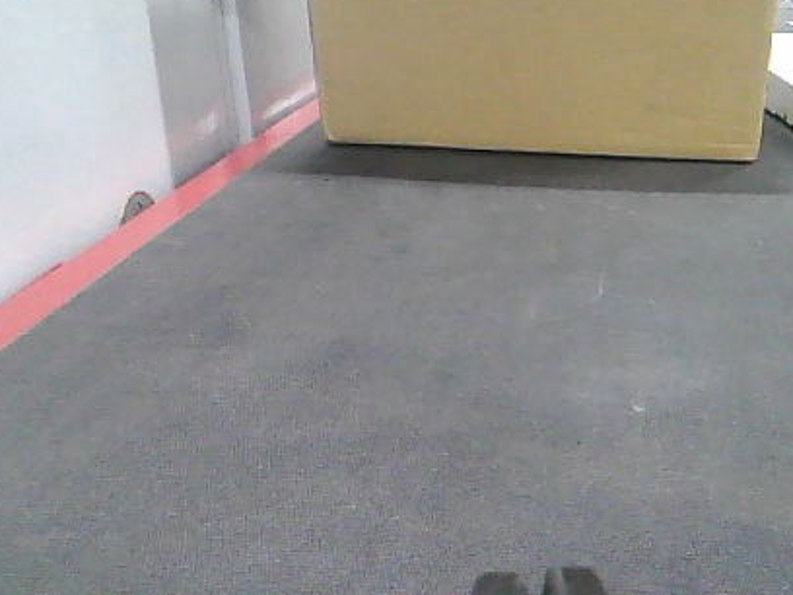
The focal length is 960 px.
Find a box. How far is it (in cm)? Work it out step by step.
Pixel: (611, 63)
Edge pixels: (317, 65), (764, 65)
Size in the image = 764 - 317 = 447 px
Physical size ≈ 44.6 cm
Distance = focal length * physical size / size in the image = 960 * 44.6 / 447 = 95.8 cm
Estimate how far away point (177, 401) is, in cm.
51.1
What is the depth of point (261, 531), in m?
0.408
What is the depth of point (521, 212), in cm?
83.0
